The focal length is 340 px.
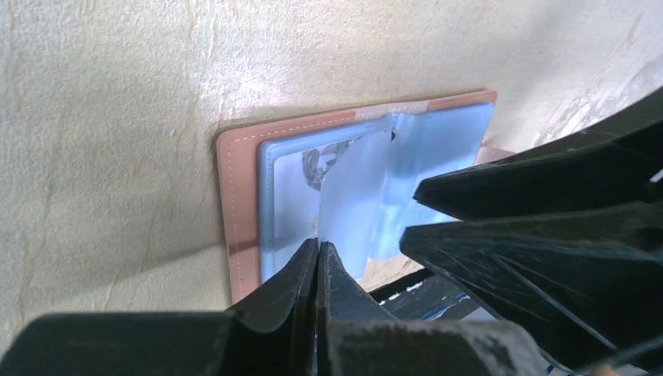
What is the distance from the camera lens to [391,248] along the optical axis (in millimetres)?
213

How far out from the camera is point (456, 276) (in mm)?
140

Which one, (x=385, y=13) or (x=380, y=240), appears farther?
(x=380, y=240)

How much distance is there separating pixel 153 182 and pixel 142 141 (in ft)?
0.050

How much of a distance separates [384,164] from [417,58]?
5.0cm

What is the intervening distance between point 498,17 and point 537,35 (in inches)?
1.78

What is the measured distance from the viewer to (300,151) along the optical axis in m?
0.138

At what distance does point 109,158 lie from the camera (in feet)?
0.338

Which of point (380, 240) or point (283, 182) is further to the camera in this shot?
point (380, 240)

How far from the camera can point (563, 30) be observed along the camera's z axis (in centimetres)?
20.7

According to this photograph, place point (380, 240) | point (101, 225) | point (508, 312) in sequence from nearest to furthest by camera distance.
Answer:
1. point (101, 225)
2. point (508, 312)
3. point (380, 240)

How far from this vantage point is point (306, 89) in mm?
128

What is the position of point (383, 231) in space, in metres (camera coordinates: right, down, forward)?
(0.030, 0.025, 0.198)

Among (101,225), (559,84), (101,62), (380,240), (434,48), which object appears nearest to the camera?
(101,62)

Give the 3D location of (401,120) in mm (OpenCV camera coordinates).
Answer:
(33, -32, 161)

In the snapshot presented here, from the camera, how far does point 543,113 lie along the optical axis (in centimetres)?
25.2

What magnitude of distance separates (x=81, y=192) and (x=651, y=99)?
198 mm

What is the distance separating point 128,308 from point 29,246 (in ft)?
0.148

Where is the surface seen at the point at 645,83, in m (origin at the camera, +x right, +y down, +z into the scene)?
(0.330, -0.110, 0.349)

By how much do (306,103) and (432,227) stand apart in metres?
0.070

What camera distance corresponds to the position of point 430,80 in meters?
0.163

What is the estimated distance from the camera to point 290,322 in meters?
0.067

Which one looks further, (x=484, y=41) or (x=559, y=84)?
(x=559, y=84)
